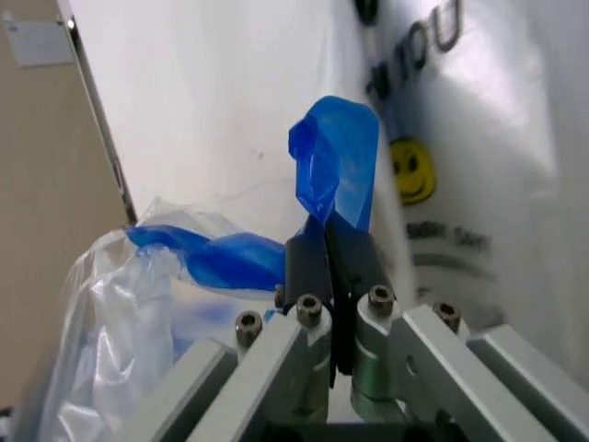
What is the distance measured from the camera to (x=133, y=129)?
0.76 m

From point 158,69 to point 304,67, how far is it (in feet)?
1.23

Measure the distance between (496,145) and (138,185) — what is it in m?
0.82

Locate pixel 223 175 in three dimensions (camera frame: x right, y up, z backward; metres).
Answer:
(-0.131, 0.069, -0.586)

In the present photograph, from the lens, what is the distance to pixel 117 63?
732 millimetres

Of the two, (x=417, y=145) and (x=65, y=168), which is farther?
(x=65, y=168)

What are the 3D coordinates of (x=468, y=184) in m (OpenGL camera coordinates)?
(0.158, 0.025, -0.260)

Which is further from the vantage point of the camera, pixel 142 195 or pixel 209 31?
pixel 142 195

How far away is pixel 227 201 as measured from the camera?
595mm

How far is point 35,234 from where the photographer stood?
5.567 feet

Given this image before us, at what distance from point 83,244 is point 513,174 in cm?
222.1

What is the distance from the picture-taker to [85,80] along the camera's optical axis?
76.59 inches

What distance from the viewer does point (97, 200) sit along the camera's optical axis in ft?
6.46

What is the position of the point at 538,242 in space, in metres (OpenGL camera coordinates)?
(0.185, -0.011, -0.218)

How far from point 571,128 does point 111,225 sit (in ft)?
7.51

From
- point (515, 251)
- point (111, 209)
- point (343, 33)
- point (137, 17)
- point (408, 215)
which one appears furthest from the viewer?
point (111, 209)

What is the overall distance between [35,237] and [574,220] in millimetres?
2236

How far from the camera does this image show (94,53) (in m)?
0.79

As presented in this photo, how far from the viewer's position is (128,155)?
2.666 feet

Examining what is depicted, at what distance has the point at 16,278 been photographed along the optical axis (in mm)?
1624

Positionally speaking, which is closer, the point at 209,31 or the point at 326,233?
the point at 326,233

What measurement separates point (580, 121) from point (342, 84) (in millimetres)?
210

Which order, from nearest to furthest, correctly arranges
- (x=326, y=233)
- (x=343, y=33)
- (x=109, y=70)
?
1. (x=326, y=233)
2. (x=343, y=33)
3. (x=109, y=70)
